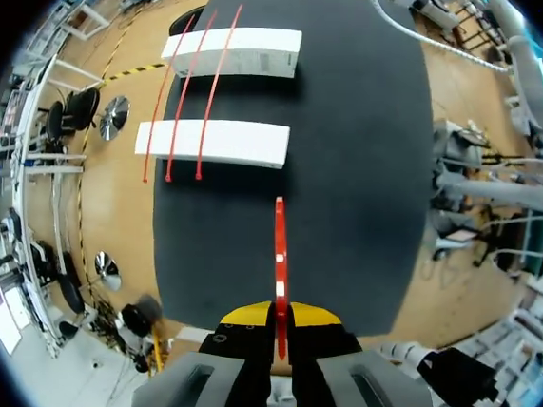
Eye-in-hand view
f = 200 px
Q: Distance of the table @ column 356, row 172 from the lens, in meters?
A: 0.413 m
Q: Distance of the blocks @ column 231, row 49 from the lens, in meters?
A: 0.291 m
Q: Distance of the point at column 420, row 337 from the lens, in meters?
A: 1.268 m
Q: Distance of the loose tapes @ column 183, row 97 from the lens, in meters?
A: 0.296 m
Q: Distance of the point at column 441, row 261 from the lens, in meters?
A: 1.187 m
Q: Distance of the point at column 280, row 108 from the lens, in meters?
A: 0.403 m
